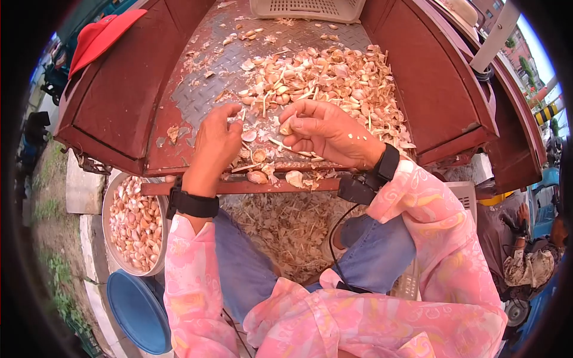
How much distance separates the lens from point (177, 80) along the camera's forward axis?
0.356m

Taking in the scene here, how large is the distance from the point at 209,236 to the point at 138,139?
27.1 centimetres

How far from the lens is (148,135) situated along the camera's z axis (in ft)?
1.004

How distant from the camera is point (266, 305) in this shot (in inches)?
13.38

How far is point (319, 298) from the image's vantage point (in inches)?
10.57

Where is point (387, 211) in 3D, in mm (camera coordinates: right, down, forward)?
(137, 41, 241)

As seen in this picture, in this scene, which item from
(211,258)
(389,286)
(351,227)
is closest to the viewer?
(211,258)

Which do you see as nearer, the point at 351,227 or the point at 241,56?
the point at 241,56

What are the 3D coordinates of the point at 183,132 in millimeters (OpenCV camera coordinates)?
(-235, -108, 332)

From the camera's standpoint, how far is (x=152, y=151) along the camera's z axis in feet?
1.023

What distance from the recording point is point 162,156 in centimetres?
31.3

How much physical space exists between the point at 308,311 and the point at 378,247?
0.183 m

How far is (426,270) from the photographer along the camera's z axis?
0.712ft

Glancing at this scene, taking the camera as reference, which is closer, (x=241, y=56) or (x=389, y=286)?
(x=389, y=286)

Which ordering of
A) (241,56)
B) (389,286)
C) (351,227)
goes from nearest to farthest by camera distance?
(389,286) < (241,56) < (351,227)

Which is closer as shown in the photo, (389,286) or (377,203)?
(377,203)

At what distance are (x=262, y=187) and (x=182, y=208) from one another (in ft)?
0.526

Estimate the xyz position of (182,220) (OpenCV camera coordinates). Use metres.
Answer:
(-0.133, 0.045, 0.189)

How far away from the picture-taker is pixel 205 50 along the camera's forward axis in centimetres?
39.1

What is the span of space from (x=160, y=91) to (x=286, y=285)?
57.6 centimetres

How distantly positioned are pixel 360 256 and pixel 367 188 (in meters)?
0.184

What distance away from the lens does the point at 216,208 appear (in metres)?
0.232

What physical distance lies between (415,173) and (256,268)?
1.186ft
